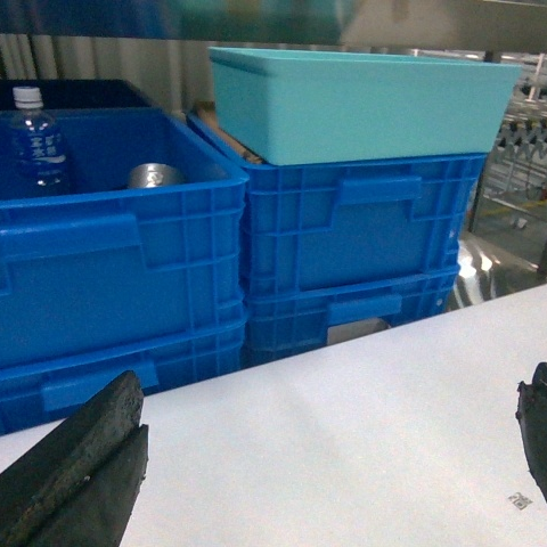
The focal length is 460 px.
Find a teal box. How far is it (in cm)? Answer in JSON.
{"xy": [300, 107], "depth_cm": 44.6}
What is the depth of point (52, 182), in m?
0.647
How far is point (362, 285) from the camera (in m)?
0.586
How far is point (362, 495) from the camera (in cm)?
37.8
